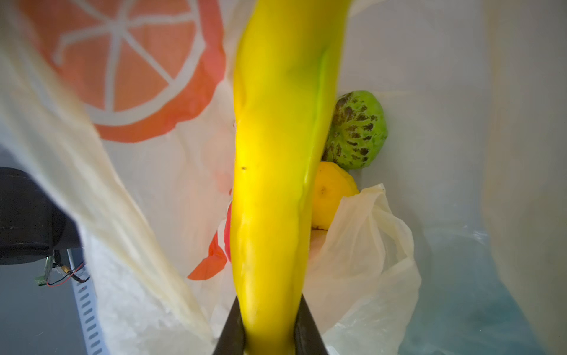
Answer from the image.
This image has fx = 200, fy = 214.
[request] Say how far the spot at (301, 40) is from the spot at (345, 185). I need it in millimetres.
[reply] 154 mm
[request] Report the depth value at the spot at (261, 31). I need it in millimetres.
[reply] 50 mm
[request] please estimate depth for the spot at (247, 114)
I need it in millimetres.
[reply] 57 mm
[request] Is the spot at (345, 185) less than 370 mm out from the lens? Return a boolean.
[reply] true
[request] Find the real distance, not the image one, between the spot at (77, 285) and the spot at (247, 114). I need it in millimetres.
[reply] 432 mm
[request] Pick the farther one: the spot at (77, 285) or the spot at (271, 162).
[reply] the spot at (77, 285)
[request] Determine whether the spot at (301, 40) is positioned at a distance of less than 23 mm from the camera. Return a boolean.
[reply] false
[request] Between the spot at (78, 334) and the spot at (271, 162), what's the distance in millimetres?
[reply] 437 mm
